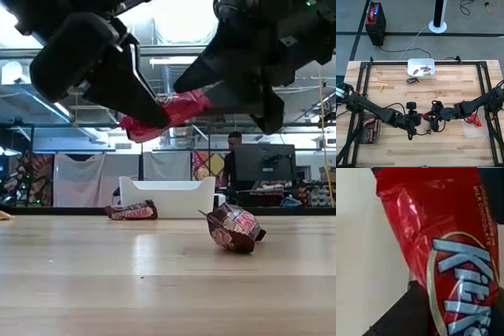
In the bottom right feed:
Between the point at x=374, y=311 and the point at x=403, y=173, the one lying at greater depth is the point at x=374, y=311.
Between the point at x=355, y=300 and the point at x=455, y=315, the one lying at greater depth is the point at x=355, y=300.
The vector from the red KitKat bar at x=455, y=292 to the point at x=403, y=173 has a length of 32 mm.
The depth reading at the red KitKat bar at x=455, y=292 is 85 mm.
